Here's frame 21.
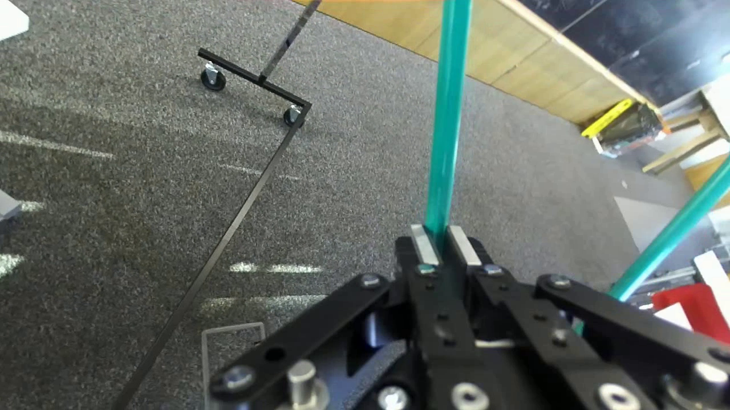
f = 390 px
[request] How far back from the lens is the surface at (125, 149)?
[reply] 1.3 metres
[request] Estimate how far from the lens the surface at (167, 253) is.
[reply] 1.3 metres
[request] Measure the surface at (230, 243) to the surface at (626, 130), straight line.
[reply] 5.2 metres
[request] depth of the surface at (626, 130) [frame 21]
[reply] 4.8 metres
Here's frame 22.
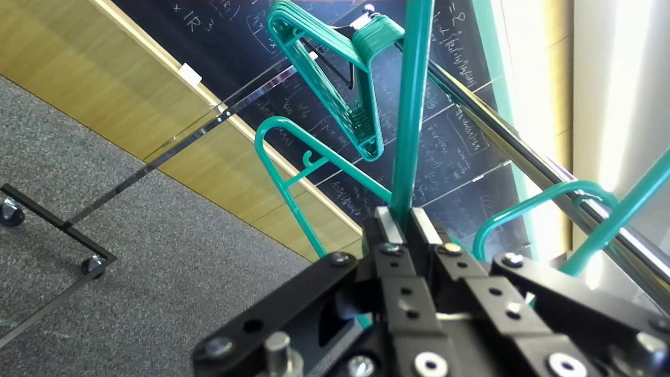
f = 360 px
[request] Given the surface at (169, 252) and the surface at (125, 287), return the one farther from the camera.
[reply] the surface at (169, 252)
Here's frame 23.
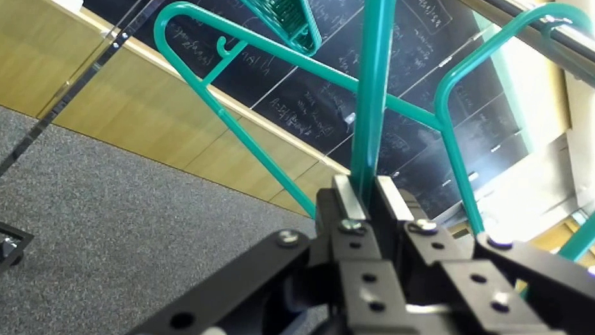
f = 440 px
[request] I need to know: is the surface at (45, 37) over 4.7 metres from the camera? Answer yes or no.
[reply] no
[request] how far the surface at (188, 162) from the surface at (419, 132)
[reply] 2.2 metres
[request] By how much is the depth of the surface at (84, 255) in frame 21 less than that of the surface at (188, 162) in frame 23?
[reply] 2.0 metres
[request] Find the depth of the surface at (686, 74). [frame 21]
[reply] 4.5 metres
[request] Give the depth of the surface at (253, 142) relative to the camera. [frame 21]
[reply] 1.7 metres
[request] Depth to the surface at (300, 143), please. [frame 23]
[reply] 3.5 metres
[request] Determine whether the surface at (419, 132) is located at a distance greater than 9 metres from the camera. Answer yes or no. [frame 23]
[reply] no
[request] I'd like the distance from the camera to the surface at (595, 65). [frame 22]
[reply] 2.4 metres
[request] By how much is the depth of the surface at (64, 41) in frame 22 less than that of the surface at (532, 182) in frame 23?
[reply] 5.0 metres
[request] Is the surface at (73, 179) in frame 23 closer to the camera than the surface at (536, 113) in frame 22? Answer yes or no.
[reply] yes
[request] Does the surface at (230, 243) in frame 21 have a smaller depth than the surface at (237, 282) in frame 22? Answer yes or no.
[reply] yes
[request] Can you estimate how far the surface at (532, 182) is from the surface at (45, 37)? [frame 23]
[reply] 6.7 metres
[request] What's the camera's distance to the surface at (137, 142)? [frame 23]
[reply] 2.7 metres
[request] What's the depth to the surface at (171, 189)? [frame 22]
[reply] 2.4 metres
